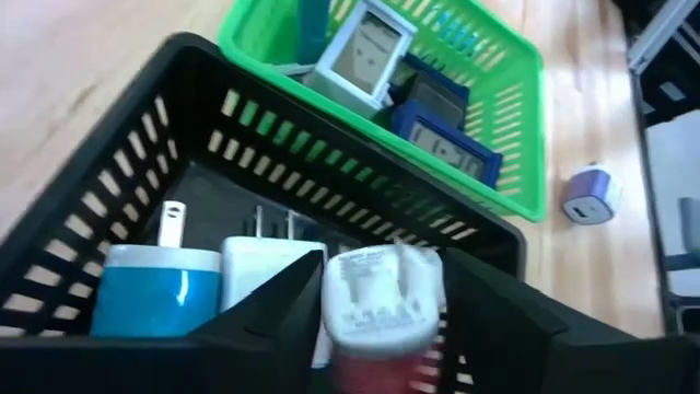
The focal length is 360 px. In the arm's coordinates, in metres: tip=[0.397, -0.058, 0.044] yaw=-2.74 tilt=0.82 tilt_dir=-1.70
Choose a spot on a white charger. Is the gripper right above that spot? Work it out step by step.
White charger: at (256, 256)
Where the gripper would land: (385, 262)
Offset right in the image ≈ -0.033 m
Offset up in the image ≈ 0.004 m
Image right, in the arm's axes = (cos(yaw), sin(yaw)) = (cos(-2.74), sin(-2.74)) = (-0.920, -0.391)
Image up, in the arm's axes = (-sin(yaw), cos(yaw)) = (0.391, -0.920)
Move = offset right × image right + offset up × image up = -0.033 × (-0.920, -0.391) + 0.004 × (0.391, -0.920) = (0.032, 0.009) m
Target = tip + move = (0.397, -0.058) + (0.032, 0.009) = (0.429, -0.049) m
Distance to move = √(0.032² + 0.009²) = 0.033 m
Lined up (within 0.02 m)? 0.033 ≥ 0.02, so no
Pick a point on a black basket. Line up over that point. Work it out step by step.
Black basket: at (198, 114)
Where the gripper would land: (385, 262)
Offset right in the image ≈ -0.058 m
Offset up in the image ≈ 0.053 m
Image right, in the arm's axes = (cos(yaw), sin(yaw)) = (cos(-2.74), sin(-2.74)) = (-0.920, -0.391)
Image up, in the arm's axes = (-sin(yaw), cos(yaw)) = (0.391, -0.920)
Move = offset right × image right + offset up × image up = -0.058 × (-0.920, -0.391) + 0.053 × (0.391, -0.920) = (0.074, -0.026) m
Target = tip + move = (0.397, -0.058) + (0.074, -0.026) = (0.471, -0.084) m
Distance to move = √(0.074² + (-0.026)²) = 0.078 m
Lined up before the move (within 0.02 m)? 0.078 ≥ 0.02, so no
